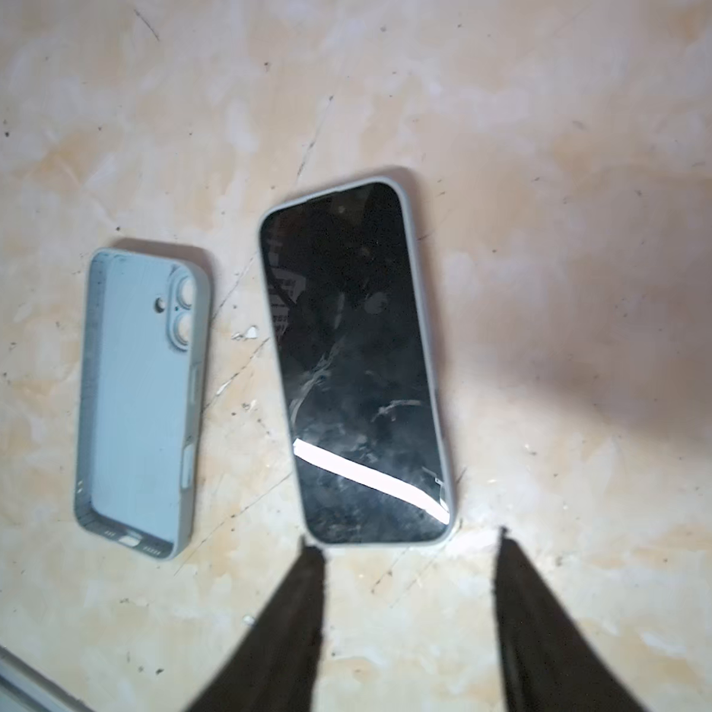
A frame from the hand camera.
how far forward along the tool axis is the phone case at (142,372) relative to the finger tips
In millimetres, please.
approximately 128 mm
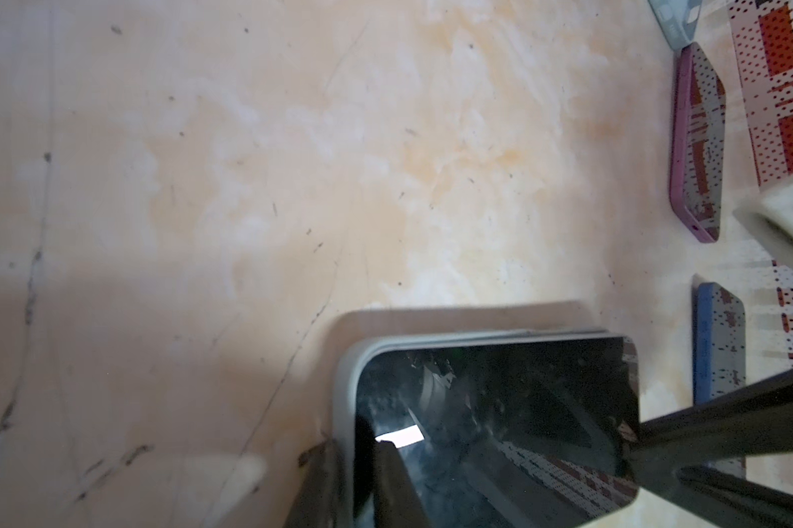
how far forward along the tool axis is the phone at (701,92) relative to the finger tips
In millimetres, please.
approximately 241 mm
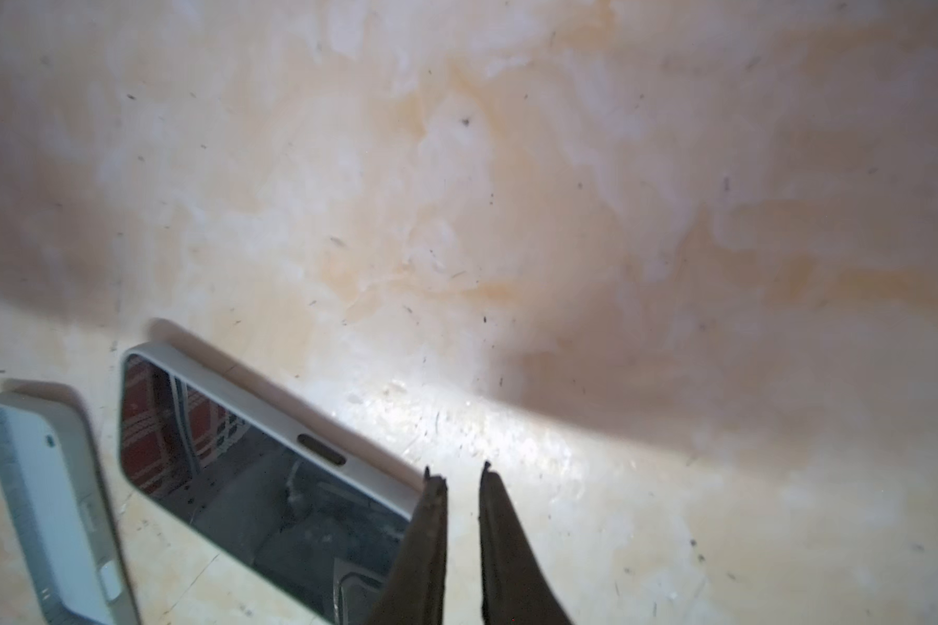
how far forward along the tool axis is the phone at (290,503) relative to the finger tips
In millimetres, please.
approximately 34 mm
